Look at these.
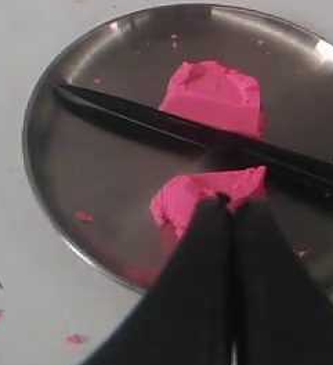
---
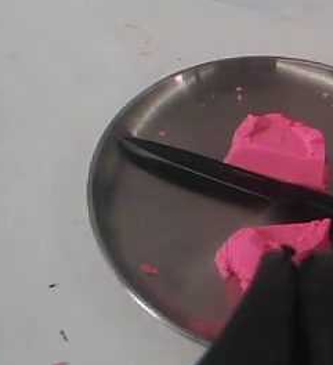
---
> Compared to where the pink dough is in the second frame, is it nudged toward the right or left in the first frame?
left
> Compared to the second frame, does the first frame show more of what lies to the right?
yes
